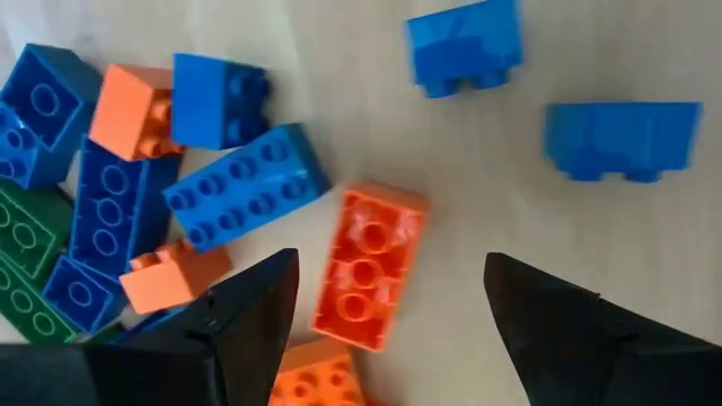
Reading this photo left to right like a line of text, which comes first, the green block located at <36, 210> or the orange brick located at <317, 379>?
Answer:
The green block.
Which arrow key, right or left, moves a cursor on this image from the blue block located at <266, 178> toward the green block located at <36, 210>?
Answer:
Left.
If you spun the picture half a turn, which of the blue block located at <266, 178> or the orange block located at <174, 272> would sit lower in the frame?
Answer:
The blue block.
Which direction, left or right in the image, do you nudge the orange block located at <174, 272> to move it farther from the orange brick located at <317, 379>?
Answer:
Left.
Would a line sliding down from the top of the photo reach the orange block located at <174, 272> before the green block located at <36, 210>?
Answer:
No.
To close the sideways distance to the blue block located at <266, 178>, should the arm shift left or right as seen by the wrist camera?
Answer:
Left.
